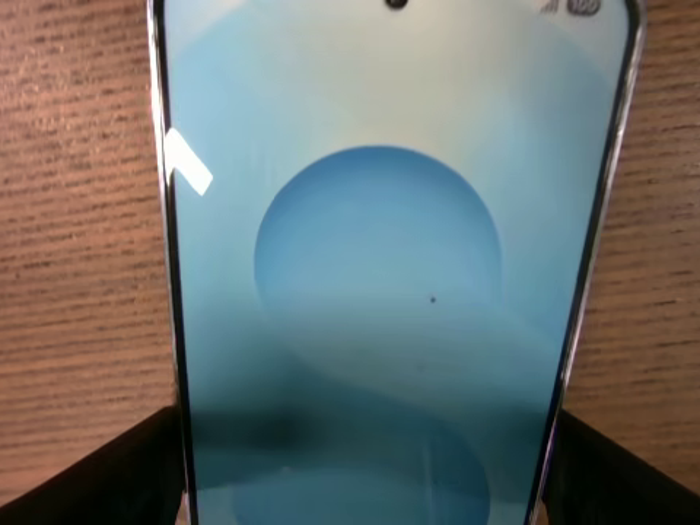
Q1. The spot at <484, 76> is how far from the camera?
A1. About 7.2cm

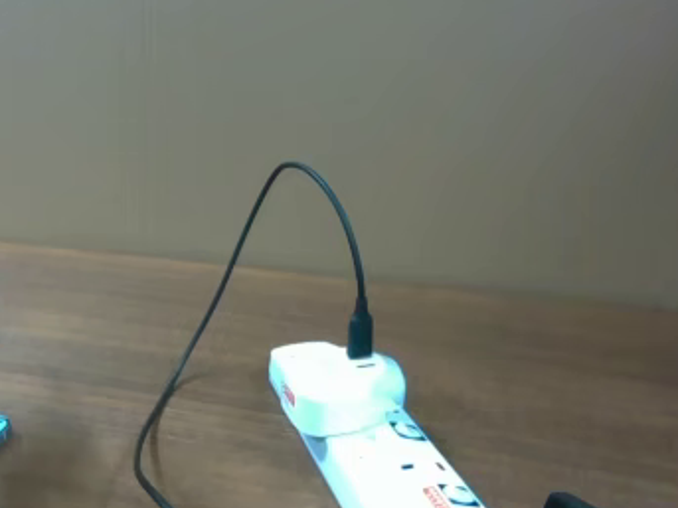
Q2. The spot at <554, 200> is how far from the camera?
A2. About 60.7cm

